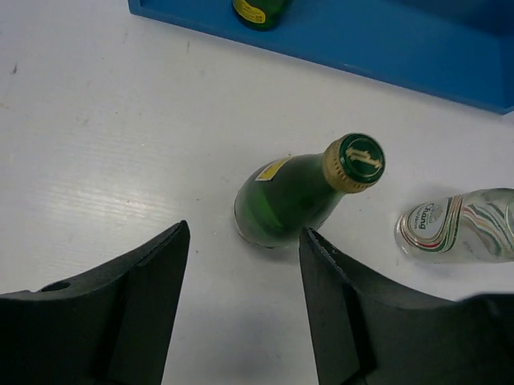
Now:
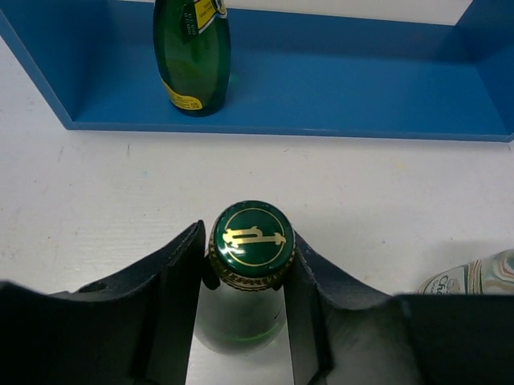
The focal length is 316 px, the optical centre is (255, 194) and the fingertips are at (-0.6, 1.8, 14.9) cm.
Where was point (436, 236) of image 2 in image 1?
[429, 176]
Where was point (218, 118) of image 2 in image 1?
[272, 36]
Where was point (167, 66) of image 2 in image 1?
out of view
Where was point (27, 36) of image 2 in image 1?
out of view
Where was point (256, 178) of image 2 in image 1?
[296, 100]
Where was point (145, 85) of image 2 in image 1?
out of view
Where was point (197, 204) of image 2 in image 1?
[245, 112]
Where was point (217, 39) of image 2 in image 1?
out of view
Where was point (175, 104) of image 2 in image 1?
[239, 13]
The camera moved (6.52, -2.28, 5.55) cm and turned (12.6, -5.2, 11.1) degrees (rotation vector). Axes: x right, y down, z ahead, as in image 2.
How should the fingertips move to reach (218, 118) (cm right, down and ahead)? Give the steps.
Same point in image 1: (272, 36)
Lens distortion: small
Corrected for the turn = (272, 36) rotated by (-12.6, 5.2, -11.1) degrees = (276, 112)
Shift in x = 276 − 218 = 58 px
Pixels from centre = 276 − 255 = 21 px
Depth = (focal length × move right − pixels from centre × move ahead) ÷ shift = (316 × 6.52 − 21 × 5.55) ÷ 58 = (2060.32 − 116.55) ÷ 58 = 1943.77 ÷ 58 = 33.5 cm
Right of the camera = (x − centre x) × depth ÷ focal length = (218 − 255) × 33.5 ÷ 316 = -3.9 cm
Down from the camera = (y − centre y) × depth ÷ focal length = (118 − 194) × 33.5 ÷ 316 = -8.1 cm
Offset = (right, down, depth) − fingertips = (-3.9, -8.1, 33.5) − (-0.6, 1.8, 14.9) = (-3.3, -9.9, 18.6) cm
Between the fingers? no
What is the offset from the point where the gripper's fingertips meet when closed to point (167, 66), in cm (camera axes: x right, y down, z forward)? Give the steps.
Same point in image 1: out of view, so can't triangulate
Depth by eye ≈ 27.5 cm
Right of the camera ≈ -7.8 cm
Down from the camera ≈ -11.3 cm
Offset = (right, down, depth) − fingertips = (-7.8, -11.3, 27.5) − (-0.6, 1.8, 14.9) = (-7.2, -13.1, 12.6) cm
Between the fingers? no
